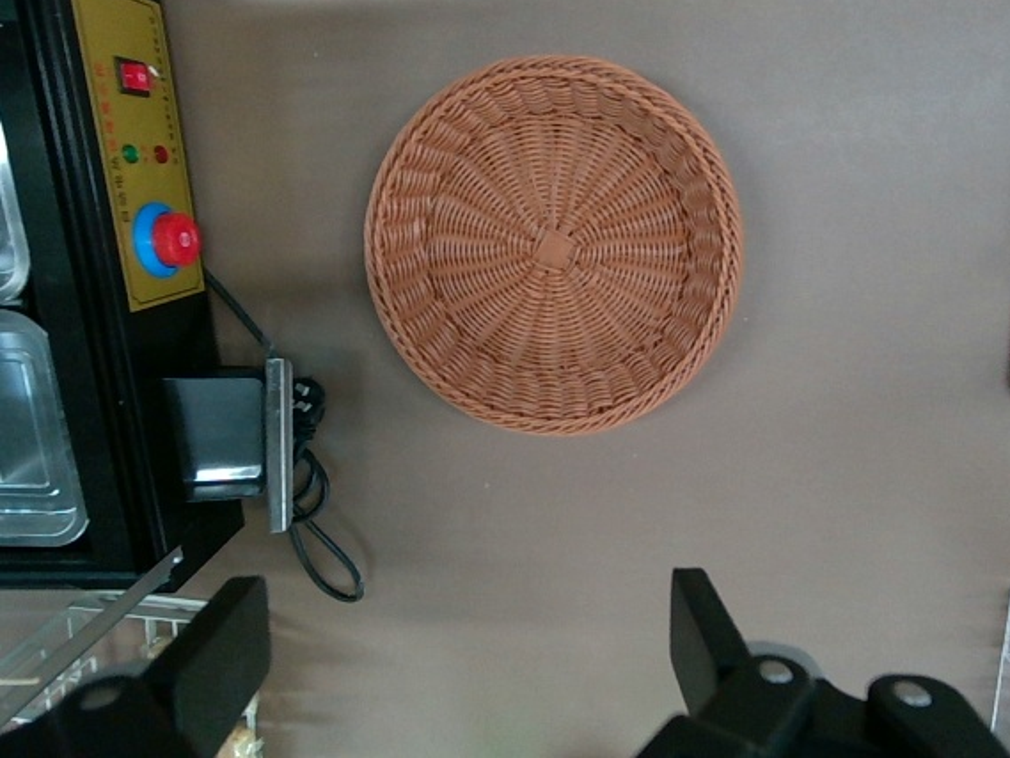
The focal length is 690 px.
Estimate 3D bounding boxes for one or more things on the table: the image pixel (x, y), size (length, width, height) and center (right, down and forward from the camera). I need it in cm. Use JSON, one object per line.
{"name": "round wicker basket", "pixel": [554, 244], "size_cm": [28.5, 28.5, 5.8], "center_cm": [3.9, -10.3, 55.6]}

